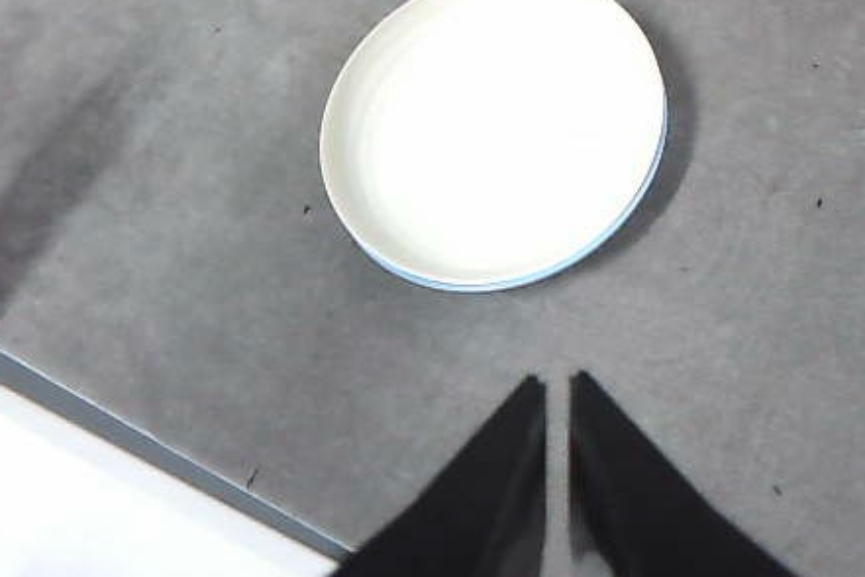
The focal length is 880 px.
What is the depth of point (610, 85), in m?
0.508
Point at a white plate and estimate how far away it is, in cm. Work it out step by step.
Position in the image: (495, 116)
Edges: (335, 209), (651, 51)
Size in pixels = √((651 − 335)² + (209 − 51)²) = 353 px
True size ≈ 20.1 cm
Distance from the camera = focal length × true size / size in pixels = 880 × 20.1 / 353 = 50.1 cm
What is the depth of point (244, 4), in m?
0.635
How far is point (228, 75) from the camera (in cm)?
60.5
